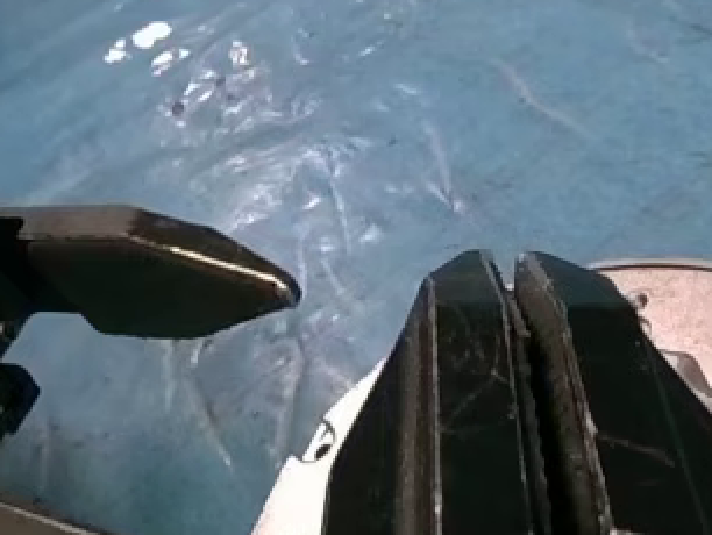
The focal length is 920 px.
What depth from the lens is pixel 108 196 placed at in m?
0.307

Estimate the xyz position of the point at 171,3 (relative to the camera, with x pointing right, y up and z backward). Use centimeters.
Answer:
(-8.1, 11.6, -40.0)

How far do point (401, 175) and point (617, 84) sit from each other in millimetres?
58

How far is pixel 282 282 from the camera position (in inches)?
6.14

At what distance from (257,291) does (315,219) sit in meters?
0.084

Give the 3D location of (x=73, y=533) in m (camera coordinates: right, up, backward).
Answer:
(-0.038, -0.036, -0.128)

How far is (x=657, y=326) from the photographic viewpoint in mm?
125

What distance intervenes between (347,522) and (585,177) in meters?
0.147

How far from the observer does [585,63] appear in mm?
225

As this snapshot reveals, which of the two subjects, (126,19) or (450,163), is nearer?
(450,163)

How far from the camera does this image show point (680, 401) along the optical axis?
0.231ft

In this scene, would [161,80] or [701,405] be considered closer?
[701,405]

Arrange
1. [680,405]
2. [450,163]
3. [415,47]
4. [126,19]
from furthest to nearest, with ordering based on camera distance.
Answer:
[126,19] > [415,47] > [450,163] > [680,405]

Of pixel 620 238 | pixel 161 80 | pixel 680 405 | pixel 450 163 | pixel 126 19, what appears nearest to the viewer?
pixel 680 405

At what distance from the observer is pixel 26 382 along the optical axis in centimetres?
19.5

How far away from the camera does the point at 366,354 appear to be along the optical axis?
0.198 m

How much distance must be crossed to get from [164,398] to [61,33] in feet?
0.928

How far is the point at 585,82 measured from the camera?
0.220m

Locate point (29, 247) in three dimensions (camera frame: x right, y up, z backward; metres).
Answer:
(-0.060, 0.004, -0.172)

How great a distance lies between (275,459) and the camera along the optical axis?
193mm

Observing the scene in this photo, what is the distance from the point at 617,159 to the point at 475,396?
0.461ft

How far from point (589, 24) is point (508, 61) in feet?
0.077

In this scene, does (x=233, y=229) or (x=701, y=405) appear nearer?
(x=701, y=405)
